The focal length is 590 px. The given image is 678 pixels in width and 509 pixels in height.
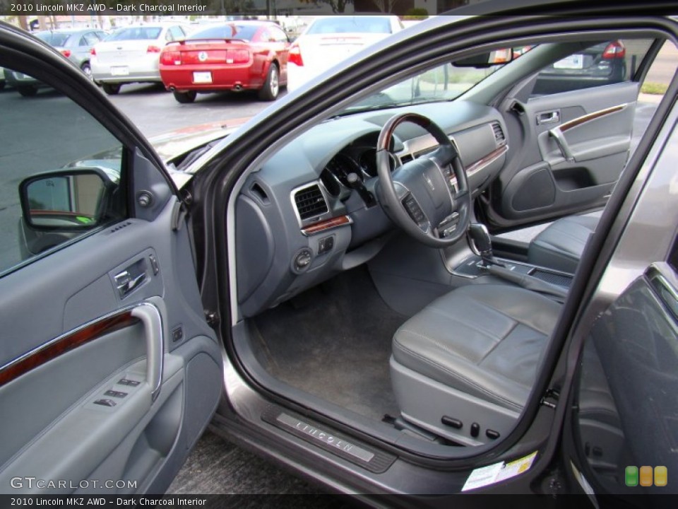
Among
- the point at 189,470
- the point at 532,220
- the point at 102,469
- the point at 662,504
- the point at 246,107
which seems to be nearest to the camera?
the point at 662,504

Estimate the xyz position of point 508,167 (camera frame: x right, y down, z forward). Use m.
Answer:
(0.95, -0.49, 3.32)

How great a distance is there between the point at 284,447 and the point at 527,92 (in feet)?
7.95

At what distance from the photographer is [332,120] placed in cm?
270

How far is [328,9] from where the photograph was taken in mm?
2148

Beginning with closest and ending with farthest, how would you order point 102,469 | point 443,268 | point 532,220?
point 102,469 < point 443,268 < point 532,220

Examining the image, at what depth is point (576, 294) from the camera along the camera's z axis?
3.98 feet

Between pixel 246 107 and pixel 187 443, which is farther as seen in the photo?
pixel 246 107

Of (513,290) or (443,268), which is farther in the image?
(443,268)

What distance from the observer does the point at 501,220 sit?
3410 millimetres

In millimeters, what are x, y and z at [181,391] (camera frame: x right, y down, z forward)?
(-422, 365, 1571)

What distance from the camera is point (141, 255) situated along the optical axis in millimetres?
1543

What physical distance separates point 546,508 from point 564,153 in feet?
7.99

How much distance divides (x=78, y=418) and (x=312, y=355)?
147 cm

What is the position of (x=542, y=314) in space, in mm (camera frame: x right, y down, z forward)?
(713, 210, 2064)

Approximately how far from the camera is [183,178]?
1902mm

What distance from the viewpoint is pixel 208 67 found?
9.34 metres

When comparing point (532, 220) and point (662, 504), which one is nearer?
point (662, 504)

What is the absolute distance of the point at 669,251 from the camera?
3.38 ft

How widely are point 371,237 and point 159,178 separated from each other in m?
1.19

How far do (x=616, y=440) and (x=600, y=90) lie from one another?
2.75 metres

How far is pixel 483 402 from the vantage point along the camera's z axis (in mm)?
1735

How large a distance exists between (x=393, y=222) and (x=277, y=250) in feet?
2.21
